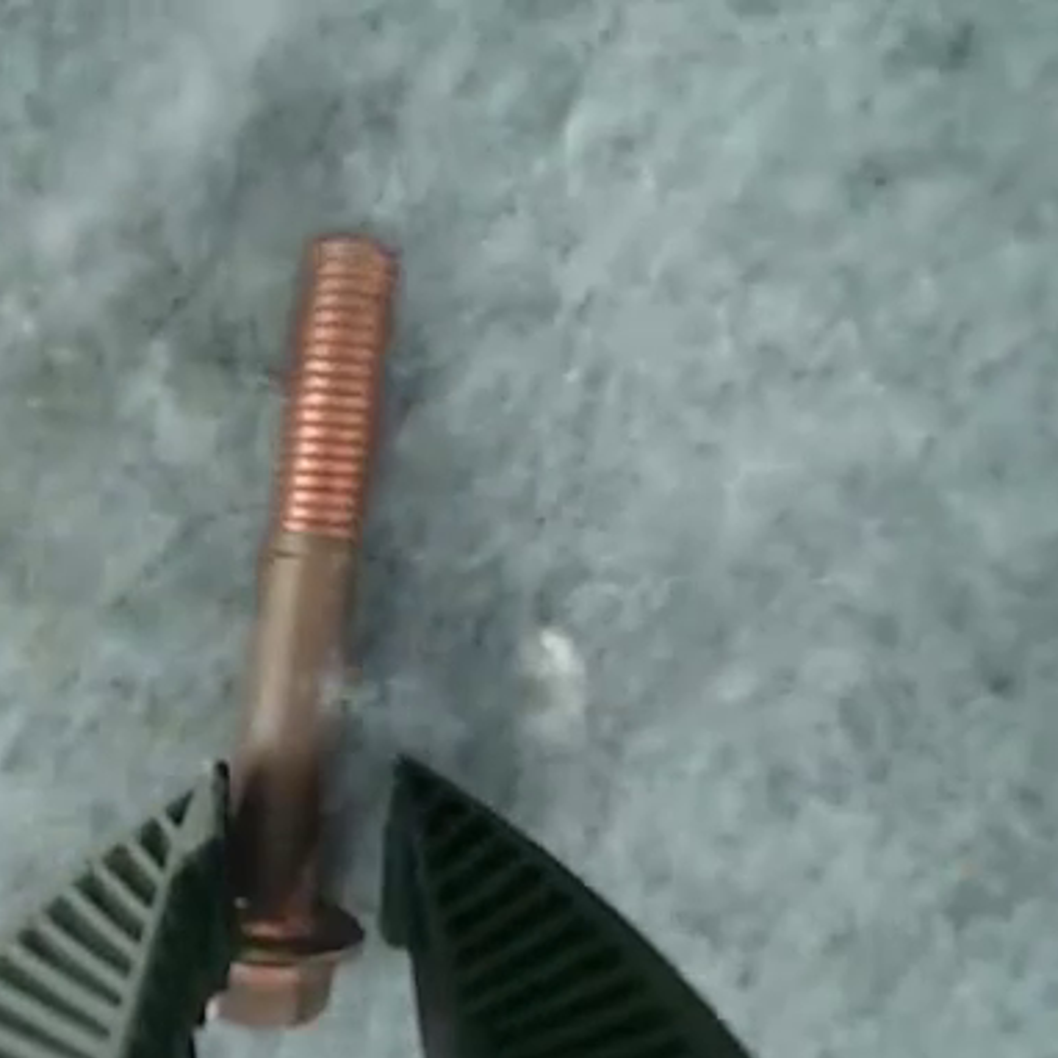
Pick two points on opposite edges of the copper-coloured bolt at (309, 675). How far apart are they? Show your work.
True size ~ 7.4 cm
Edges: (287, 1025), (337, 237)
Size in pixels = sqrt((337 - 287)**2 + (1025 - 237)**2) = 790 px
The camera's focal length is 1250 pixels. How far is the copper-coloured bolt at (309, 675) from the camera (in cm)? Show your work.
Distance from the camera = focal length * true size / size in pixels = 1250 * 7.4 / 790 = 11.7 cm
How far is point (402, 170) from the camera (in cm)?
11.5
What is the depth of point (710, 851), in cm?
12.9
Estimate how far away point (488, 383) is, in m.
0.120
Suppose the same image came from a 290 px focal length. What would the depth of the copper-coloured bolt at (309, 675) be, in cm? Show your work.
Distance from the camera = focal length * true size / size in pixels = 290 * 7.4 / 790 = 2.7 cm
